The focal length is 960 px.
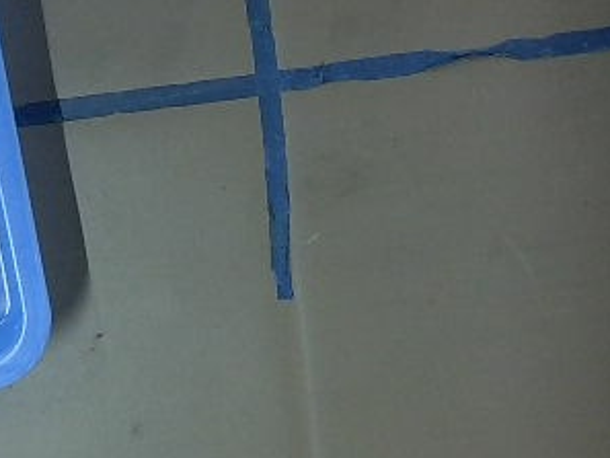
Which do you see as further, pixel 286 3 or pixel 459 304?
pixel 459 304

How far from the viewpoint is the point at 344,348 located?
45.9cm

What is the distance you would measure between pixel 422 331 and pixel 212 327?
0.326 ft

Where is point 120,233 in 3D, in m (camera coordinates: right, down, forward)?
(-0.086, 0.002, 0.439)

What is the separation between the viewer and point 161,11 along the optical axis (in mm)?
419

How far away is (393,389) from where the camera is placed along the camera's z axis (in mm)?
466

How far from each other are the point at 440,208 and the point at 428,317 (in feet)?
0.171

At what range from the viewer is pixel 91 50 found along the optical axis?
16.54 inches

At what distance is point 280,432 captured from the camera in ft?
1.530

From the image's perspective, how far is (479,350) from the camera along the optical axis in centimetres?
46.4

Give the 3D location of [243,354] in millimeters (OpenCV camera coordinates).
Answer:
(-29, 60, 456)

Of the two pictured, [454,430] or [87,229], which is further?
[454,430]

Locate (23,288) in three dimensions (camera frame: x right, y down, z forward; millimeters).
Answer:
(-124, 26, 410)

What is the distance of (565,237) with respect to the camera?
0.455 meters

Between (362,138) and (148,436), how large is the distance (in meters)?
0.177

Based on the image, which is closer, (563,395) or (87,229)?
(87,229)

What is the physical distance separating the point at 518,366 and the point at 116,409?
0.195 m

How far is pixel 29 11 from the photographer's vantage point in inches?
16.31

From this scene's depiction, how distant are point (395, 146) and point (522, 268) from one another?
83 millimetres

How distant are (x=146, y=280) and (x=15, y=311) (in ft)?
0.205

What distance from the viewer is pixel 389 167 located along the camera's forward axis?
44.2cm
